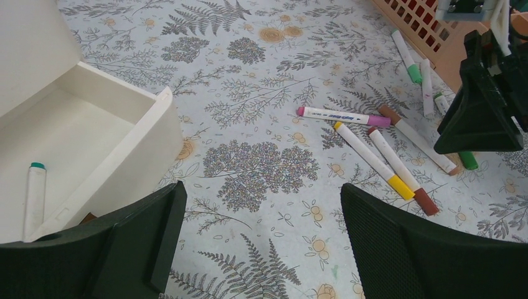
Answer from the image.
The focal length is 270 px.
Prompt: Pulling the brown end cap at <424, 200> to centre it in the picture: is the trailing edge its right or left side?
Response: right

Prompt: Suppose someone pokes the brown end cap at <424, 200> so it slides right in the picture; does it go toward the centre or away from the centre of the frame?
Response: away from the centre

